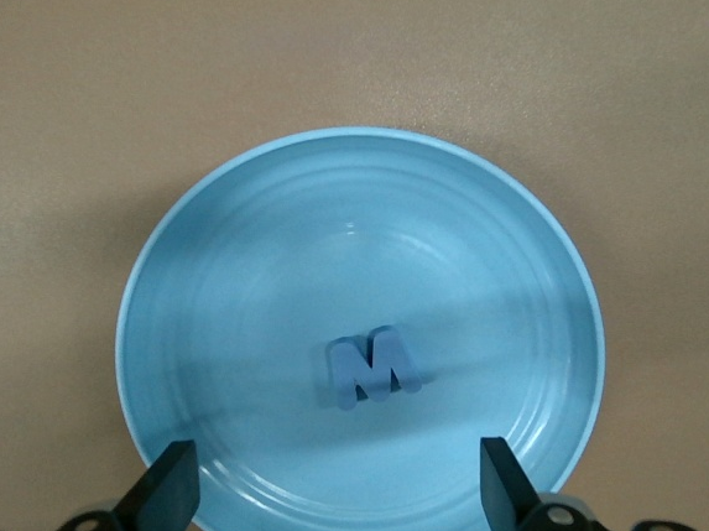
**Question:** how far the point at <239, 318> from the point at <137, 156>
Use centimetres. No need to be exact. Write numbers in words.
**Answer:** Eight centimetres.

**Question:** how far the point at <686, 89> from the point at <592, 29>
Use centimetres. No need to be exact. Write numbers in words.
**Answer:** Five centimetres.

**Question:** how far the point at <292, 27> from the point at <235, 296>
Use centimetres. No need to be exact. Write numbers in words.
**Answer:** Eleven centimetres.

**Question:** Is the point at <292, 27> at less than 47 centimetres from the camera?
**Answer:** Yes.

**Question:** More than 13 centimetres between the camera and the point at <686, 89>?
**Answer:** Yes.

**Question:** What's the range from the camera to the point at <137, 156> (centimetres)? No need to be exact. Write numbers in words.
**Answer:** Twenty centimetres.

